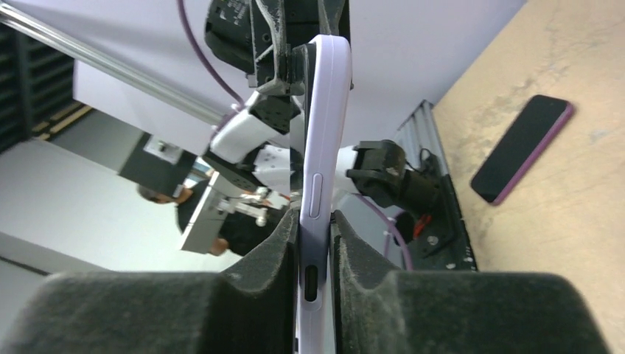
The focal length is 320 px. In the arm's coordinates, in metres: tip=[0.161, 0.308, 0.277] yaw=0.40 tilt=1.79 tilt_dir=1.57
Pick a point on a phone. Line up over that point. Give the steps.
Phone: pixel (545, 113)
Going straight down, the gripper lands: below the picture
Gap right in the picture: about 0.125 m
Gap up in the picture: about 0.253 m
Picture right, in the arm's axes = (cos(yaw), sin(yaw)) = (cos(0.40), sin(0.40)) = (0.921, 0.389)
Picture up, in the arm's axes = (-sin(yaw), cos(yaw)) = (-0.389, 0.921)
Move = gap right * picture right + gap up * picture up = 0.125 * (0.921, 0.389) + 0.253 * (-0.389, 0.921) = (0.017, 0.282) m
Target = tip + move = (0.161, 0.308) + (0.017, 0.282) = (0.178, 0.590) m
Distance to move = sqrt(0.017^2 + 0.282^2) = 0.283 m
Lined up to begin with (within 0.02 m)? 0.283 >= 0.02, so no
